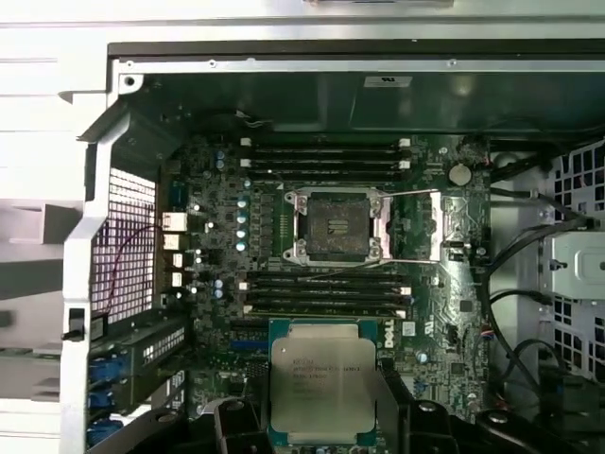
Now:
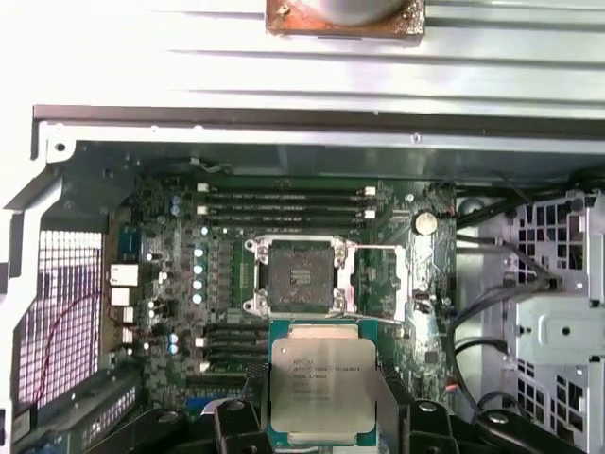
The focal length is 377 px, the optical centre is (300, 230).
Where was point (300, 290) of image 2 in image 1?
[337, 240]
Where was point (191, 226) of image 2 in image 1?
[234, 180]
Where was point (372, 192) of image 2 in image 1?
[407, 144]
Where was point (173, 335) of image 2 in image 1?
[218, 280]
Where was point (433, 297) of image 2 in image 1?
[467, 245]
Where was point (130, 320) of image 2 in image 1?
[179, 265]
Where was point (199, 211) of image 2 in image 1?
[243, 164]
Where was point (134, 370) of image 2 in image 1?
[183, 313]
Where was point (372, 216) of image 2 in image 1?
[407, 166]
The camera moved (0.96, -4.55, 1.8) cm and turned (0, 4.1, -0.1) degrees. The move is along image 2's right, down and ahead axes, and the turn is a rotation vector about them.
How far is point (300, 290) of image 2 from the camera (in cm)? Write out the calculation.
In image 1: (337, 240)
Lens distortion: small
Without the rotation = (337, 240) rotated by (0, -4.1, 0.1) degrees = (310, 240)
Shift in y = 240 - 290 = -50 px
Pixels from centre = 240 - 230 = 10 px
Depth = (focal length · move down - pixels from centre · move ahead) / shift = (377 · (-4.55) - 10 · 1.8) / (-50) = (-1715.35 - 18) / (-50) = -1733.35 / (-50) = 34.7 cm
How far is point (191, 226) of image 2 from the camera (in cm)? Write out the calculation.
In image 1: (234, 180)
Lens distortion: small
Without the rotation = (234, 180) rotated by (0, -4.1, 0.1) degrees = (206, 179)
Shift in y = 179 - 226 = -47 px
Pixels from centre = 179 - 230 = -51 px
Depth = (focal length · move down - pixels from centre · move ahead) / shift = (377 · (-4.55) - (-51) · 1.8) / (-47) = (-1715.35 - (-91.8)) / (-47) = -1623.55 / (-47) = 34.5 cm
